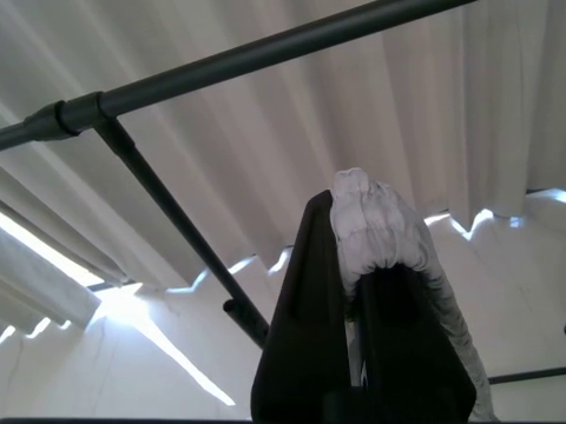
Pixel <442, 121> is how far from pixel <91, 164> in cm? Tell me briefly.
The distance from pixel <91, 164> to pixel <442, 121> is 117 cm.
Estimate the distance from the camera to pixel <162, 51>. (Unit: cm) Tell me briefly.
The range from the camera to pixel <162, 51> is 107 cm.
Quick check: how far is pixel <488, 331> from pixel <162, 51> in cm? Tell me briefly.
Straight-line distance, pixel <488, 331> to pixel <162, 51>: 130 cm.
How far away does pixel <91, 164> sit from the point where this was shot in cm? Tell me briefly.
The image puts pixel <91, 164> at a depth of 134 cm.
